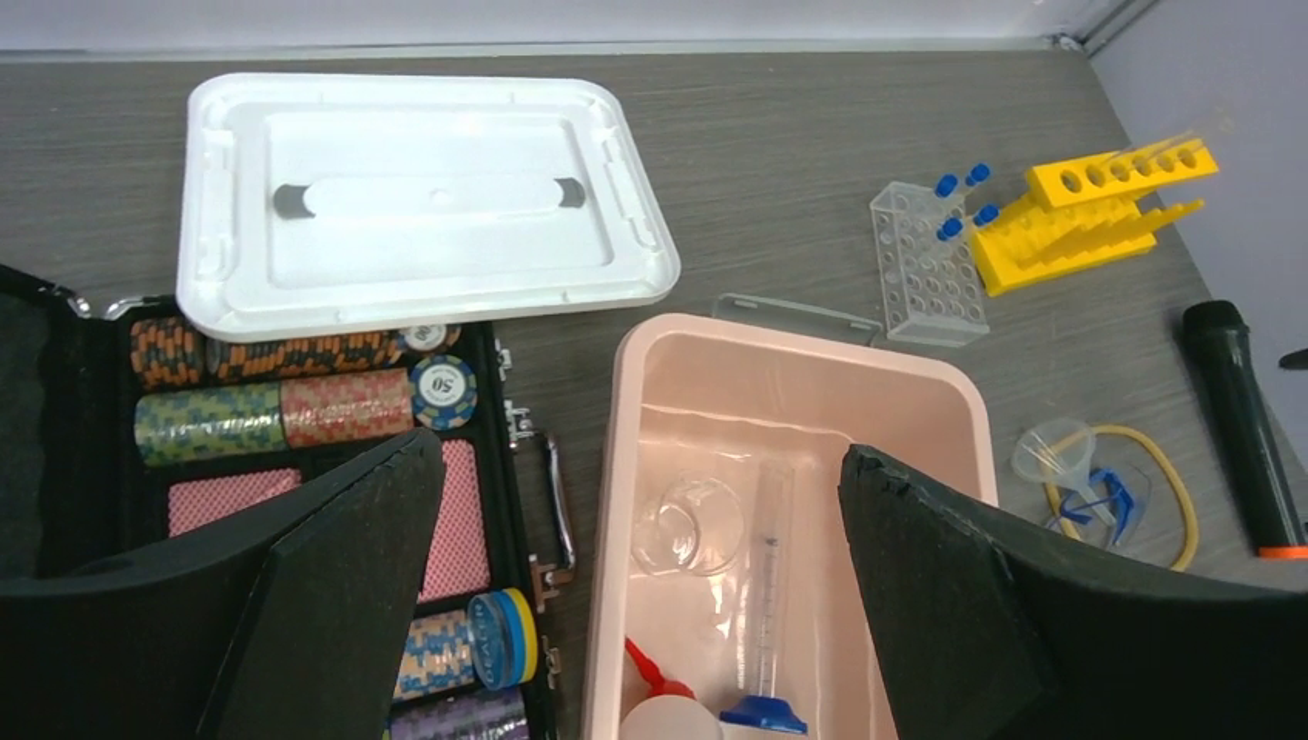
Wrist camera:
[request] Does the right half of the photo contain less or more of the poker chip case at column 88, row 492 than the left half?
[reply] Less
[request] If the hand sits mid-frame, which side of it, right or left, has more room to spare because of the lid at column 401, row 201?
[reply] Right
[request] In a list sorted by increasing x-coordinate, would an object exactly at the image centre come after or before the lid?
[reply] After
